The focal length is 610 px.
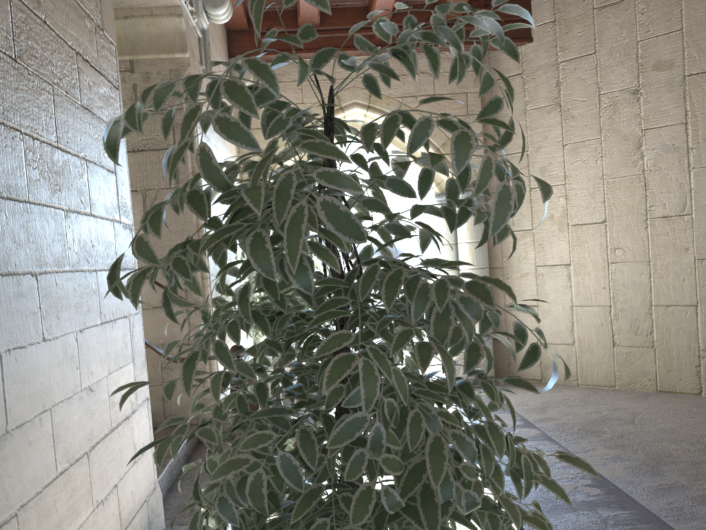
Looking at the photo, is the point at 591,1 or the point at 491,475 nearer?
the point at 491,475

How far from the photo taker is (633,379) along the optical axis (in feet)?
16.1

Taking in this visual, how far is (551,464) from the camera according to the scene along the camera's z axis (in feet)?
11.1

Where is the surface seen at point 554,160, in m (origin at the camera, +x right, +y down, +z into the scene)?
(1.70, -1.12, 5.15)

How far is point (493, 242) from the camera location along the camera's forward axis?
37.4 inches

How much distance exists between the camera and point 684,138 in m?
4.51

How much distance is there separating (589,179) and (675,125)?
715 millimetres

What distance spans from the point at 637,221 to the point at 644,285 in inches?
19.6

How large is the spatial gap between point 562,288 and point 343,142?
4.58 metres

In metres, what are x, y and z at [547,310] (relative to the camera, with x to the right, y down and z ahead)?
(1.69, 0.15, 5.31)

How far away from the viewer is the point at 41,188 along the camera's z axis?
1252 millimetres

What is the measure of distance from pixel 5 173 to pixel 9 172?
15 mm

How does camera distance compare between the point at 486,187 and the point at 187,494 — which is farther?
the point at 187,494

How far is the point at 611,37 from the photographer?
15.7ft

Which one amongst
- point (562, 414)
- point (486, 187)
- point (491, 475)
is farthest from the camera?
point (562, 414)

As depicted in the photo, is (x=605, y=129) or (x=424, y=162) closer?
(x=424, y=162)

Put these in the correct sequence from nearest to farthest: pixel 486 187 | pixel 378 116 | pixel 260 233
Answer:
pixel 260 233
pixel 486 187
pixel 378 116

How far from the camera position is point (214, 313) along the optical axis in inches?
43.5

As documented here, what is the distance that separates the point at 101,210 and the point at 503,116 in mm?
4506

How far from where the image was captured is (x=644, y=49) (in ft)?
15.2

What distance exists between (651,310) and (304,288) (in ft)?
15.3

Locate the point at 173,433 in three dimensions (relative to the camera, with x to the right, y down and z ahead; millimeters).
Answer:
(-273, 212, 928)

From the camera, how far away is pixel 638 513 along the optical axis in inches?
106
